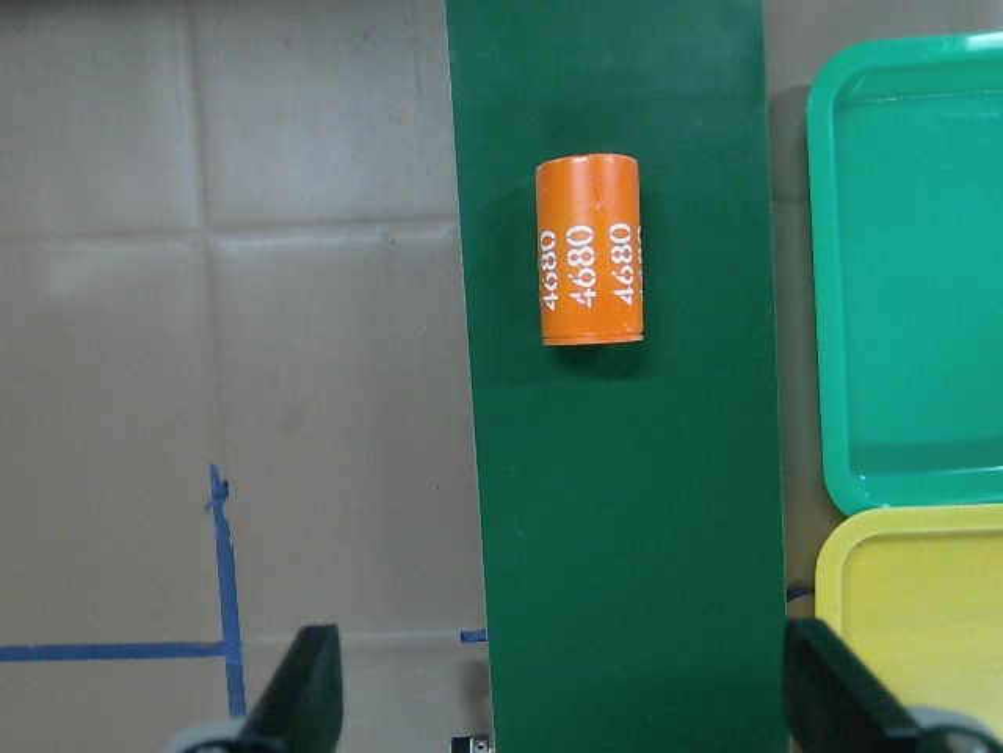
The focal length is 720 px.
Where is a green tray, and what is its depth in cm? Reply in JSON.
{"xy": [903, 110], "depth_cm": 40.8}
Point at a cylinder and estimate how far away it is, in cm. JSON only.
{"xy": [586, 192], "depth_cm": 31.2}
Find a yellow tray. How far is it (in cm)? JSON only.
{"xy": [906, 576], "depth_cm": 42.7}
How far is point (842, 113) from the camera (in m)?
0.41
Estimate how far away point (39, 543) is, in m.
0.43
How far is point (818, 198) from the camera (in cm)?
39.0
